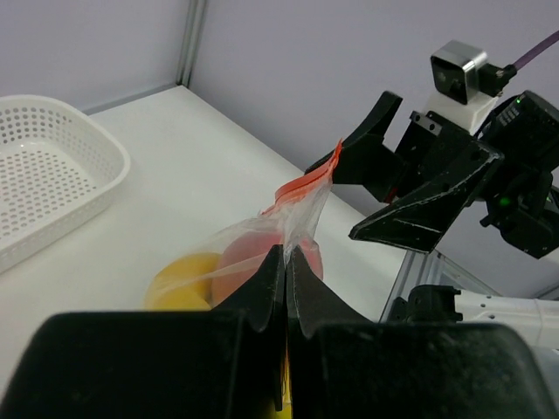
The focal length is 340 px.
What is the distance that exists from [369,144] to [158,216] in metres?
0.404

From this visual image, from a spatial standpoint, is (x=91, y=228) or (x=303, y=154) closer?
(x=91, y=228)

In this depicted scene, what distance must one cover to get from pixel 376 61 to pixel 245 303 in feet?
2.279

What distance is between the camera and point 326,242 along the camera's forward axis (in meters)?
0.710

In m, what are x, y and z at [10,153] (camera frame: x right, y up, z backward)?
(-0.454, 0.095, -0.560)

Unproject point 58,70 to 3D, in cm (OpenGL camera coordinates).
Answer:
(-39.8, 24.8, -59.7)

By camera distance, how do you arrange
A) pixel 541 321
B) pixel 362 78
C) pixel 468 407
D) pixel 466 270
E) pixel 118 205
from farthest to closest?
pixel 466 270 → pixel 362 78 → pixel 118 205 → pixel 541 321 → pixel 468 407

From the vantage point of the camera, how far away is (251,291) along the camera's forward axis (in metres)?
0.093

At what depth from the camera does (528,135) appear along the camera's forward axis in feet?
1.023

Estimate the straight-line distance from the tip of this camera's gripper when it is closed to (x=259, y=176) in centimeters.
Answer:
62.6

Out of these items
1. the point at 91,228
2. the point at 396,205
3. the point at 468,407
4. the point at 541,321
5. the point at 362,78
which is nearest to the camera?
the point at 468,407

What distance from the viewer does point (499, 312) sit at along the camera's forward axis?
1.555ft

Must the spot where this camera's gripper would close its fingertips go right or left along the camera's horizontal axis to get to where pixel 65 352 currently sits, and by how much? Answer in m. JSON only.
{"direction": "left", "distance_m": 0.022}

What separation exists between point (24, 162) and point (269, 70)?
522mm

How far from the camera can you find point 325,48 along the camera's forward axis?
2.317 ft

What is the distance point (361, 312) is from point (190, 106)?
61.8cm

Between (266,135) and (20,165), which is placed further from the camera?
(266,135)

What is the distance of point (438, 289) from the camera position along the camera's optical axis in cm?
52.7

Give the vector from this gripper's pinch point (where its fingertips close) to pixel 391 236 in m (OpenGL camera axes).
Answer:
(0.090, -0.004, -0.140)

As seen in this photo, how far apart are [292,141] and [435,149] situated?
1.891ft

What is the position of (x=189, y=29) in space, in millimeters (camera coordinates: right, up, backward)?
(-228, 435, -813)

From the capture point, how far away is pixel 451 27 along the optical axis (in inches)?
23.11

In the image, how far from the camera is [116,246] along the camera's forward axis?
530 mm

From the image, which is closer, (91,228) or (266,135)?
(91,228)

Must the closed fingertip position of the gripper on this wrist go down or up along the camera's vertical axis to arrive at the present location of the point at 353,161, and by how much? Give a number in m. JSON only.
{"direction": "up", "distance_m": 0.069}

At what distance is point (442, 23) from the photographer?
0.590 m

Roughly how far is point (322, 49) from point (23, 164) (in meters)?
0.595
